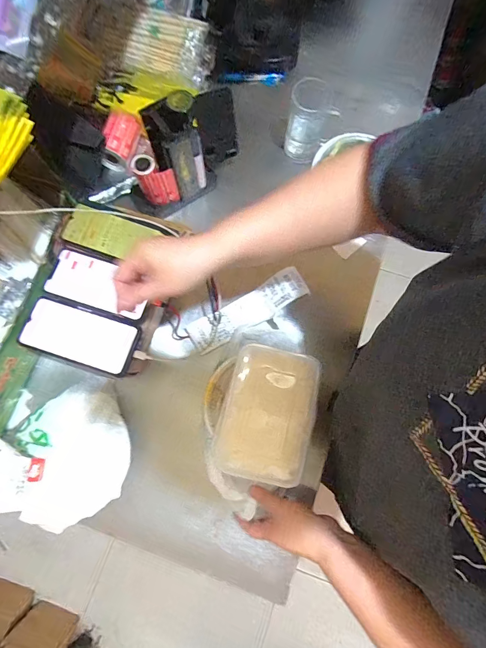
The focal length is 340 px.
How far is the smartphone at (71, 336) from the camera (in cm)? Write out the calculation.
Opposite edges: (27, 320), (131, 356)
Physical size parallel to the image plane: about 16.0 cm
Size in pixels = sqrt((131 - 27)^2 + (356 - 320)^2) = 110 px
Distance from the camera = focal length * physical size / size in pixels = 340 * 16.0 / 110 = 49.5 cm
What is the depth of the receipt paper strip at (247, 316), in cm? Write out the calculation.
Opposite edges: (192, 344), (303, 278)
Physical size parallel to the image plane: about 22.1 cm
Size in pixels = sqrt((303 - 192)^2 + (344 - 278)^2) = 129 px
Distance from the camera = focal length * physical size / size in pixels = 340 * 22.1 / 129 = 58.2 cm
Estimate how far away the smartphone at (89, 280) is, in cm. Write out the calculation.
Opposite edges: (52, 271), (146, 303)
Physical size parallel to the image plane: about 14.4 cm
Size in pixels = sqrt((146 - 52)^2 + (303 - 271)^2) = 99 px
Distance from the camera = focal length * physical size / size in pixels = 340 * 14.4 / 99 = 49.5 cm
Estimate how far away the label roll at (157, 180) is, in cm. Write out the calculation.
Opposite edges: (143, 154), (169, 204)
Physical size parallel to the image plane: about 10.0 cm
Size in pixels = sqrt((169 - 143)^2 + (204 - 154)^2) = 56 px
Distance from the camera = focal length * physical size / size in pixels = 340 * 10.0 / 56 = 60.7 cm
